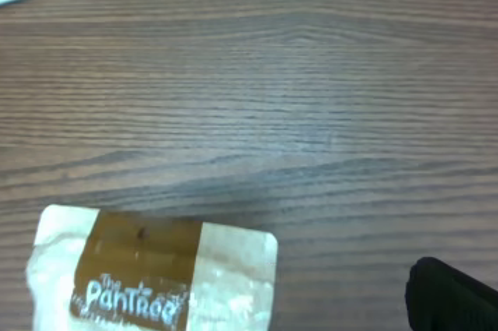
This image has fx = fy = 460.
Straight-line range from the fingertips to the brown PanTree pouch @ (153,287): 17.3 centimetres.
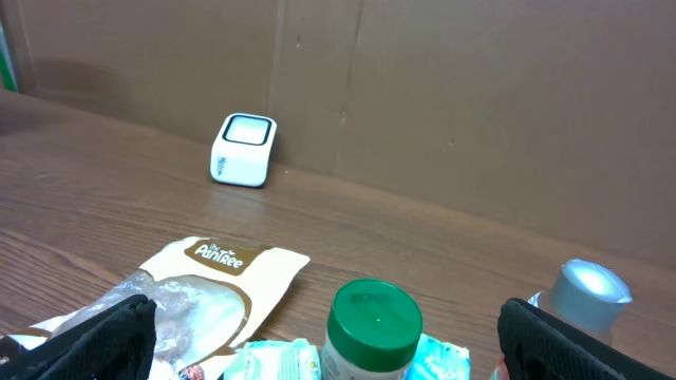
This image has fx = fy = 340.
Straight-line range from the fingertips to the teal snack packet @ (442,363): 22.7 centimetres.
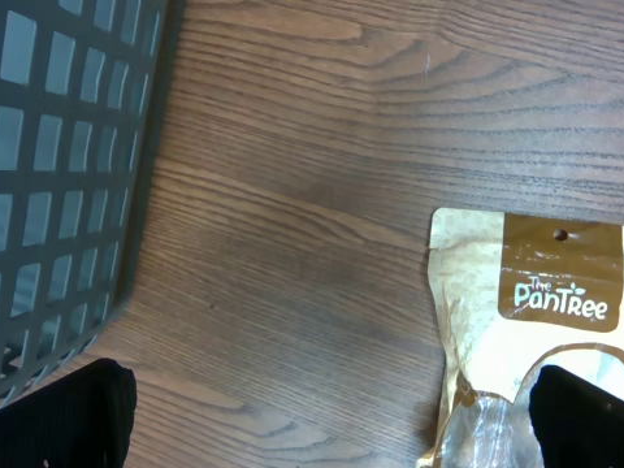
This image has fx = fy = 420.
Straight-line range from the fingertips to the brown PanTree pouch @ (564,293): 20.7 centimetres.
